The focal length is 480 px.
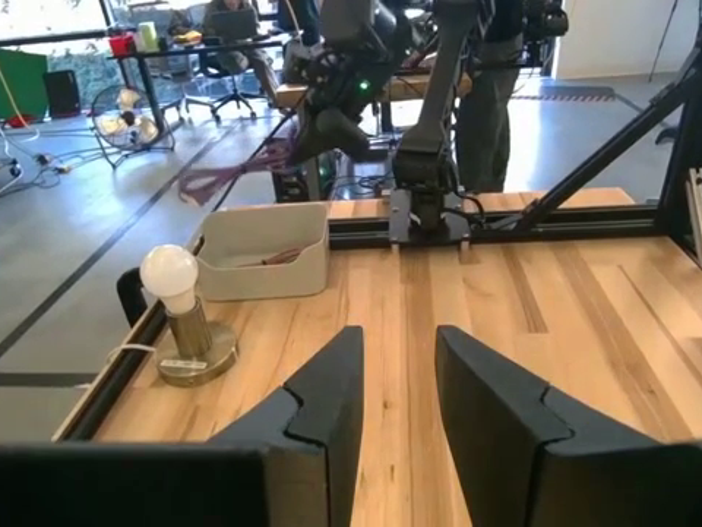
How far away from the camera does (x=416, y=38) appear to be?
1.756ft

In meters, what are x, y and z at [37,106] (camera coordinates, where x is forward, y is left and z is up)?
(4.691, 3.094, 1.550)

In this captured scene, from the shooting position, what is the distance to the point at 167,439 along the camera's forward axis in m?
0.47

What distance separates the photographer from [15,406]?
1737 mm

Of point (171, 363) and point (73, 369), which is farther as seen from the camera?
point (73, 369)

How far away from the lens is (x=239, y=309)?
65.1 cm

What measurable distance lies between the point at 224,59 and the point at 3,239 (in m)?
2.03

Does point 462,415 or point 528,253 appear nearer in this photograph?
point 462,415

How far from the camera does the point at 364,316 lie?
61.2cm

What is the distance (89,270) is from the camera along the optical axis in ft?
8.46

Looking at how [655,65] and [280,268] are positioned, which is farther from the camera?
[655,65]

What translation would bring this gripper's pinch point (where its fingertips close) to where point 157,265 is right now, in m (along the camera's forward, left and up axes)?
(0.385, 0.213, 0.018)

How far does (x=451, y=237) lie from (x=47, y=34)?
525.5cm

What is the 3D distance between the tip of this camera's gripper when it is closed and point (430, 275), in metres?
0.58

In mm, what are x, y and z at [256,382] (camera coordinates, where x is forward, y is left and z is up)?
(530, 105, -133)

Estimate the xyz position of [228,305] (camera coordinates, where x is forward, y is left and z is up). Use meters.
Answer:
(0.663, 0.170, -0.058)

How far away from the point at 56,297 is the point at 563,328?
8.239 feet

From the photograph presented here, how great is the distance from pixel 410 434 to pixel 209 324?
0.950 feet

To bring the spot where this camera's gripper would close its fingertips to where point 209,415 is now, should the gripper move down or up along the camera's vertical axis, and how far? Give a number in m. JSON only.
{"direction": "down", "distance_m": 0.139}

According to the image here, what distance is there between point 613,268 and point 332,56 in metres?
0.47

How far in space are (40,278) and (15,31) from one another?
3.33 metres

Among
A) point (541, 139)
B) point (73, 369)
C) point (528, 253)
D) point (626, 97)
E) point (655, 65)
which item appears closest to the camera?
point (528, 253)

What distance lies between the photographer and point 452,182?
2.294 feet

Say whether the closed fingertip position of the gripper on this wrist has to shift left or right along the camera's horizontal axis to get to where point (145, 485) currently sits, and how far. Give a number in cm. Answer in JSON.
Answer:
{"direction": "left", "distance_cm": 2.7}

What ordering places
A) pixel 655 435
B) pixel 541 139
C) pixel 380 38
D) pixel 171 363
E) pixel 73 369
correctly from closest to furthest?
pixel 655 435, pixel 380 38, pixel 171 363, pixel 73 369, pixel 541 139

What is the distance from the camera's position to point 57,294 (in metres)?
2.40

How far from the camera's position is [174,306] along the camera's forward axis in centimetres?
51.5
